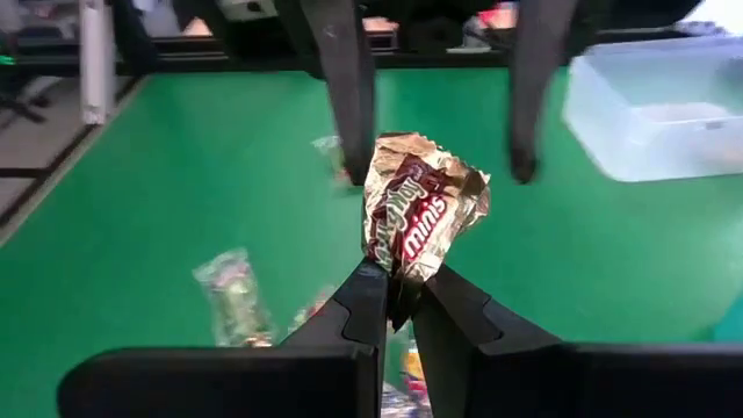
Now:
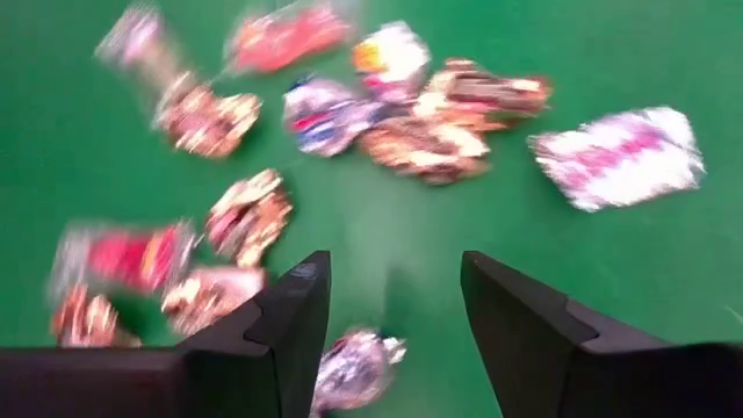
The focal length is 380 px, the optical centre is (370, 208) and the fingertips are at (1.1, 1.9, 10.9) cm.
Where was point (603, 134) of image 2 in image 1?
out of view
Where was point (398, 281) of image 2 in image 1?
out of view
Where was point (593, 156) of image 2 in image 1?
out of view
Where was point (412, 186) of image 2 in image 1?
out of view
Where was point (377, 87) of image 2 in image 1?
[420, 394]
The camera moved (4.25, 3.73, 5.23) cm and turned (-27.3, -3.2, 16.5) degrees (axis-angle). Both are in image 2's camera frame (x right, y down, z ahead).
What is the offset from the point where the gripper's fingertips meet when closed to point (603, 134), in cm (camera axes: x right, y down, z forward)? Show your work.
Match in image 1: out of view, so can't triangulate
Estimated depth ~ 14.9 cm
Right of the camera = (x - centre x) * depth / focal length = (603 - 370) * 14.9 / 380 = 9.1 cm
Down from the camera = (y - centre y) * depth / focal length = (134 - 208) * 14.9 / 380 = -2.9 cm
Offset = (right, down, depth) - fingertips = (9.1, -2.9, 14.9) - (1.1, 1.9, 10.9) = (8.0, -4.8, 4.0) cm
Between the fingers? no
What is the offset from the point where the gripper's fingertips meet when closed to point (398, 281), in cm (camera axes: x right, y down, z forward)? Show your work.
Match in image 1: out of view, so can't triangulate
Estimated depth ~ 15.9 cm
Right of the camera = (x - centre x) * depth / focal length = (398 - 370) * 15.9 / 380 = 1.2 cm
Down from the camera = (y - centre y) * depth / focal length = (281 - 208) * 15.9 / 380 = 3.1 cm
Offset = (right, down, depth) - fingertips = (1.2, 3.1, 15.9) - (1.1, 1.9, 10.9) = (0.1, 1.2, 5.0) cm
Between the fingers? no
